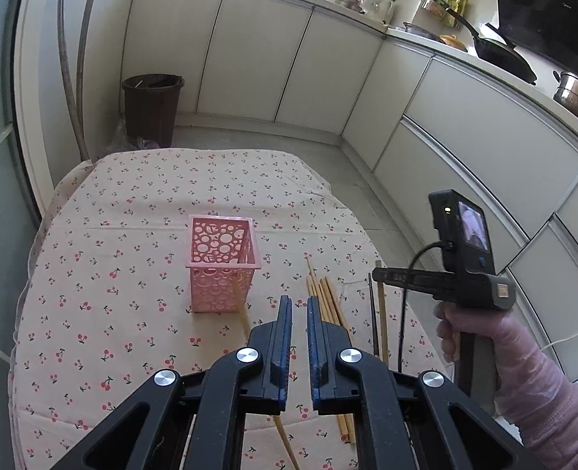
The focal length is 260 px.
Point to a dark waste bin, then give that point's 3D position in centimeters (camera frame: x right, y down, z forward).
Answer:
[153, 107], at (-50.1, -46.5, 79.9)

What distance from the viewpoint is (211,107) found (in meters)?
1.132

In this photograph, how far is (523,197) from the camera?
511mm

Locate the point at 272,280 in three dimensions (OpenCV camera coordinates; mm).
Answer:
(-24, 67, 382)

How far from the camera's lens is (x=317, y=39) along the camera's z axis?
3.199 ft

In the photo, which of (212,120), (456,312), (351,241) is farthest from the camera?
(212,120)

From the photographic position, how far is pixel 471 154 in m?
0.677

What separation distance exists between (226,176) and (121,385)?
0.422 metres

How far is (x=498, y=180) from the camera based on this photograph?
58.8 centimetres

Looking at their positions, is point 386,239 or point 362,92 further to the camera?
point 362,92

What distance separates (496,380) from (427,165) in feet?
2.889

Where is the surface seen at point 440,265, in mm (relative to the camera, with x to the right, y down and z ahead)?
(530, 104, 815)

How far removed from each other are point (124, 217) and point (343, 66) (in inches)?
47.60

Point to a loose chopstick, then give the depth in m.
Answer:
[288,447], 0.221 m

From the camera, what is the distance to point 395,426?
0.148 ft

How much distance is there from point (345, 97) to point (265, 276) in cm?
120.4

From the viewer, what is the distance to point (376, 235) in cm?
98.9

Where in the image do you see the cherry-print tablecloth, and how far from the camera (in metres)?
(130,217), 0.383 metres

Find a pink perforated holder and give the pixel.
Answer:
(222,262)

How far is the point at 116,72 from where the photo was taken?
79.1 cm
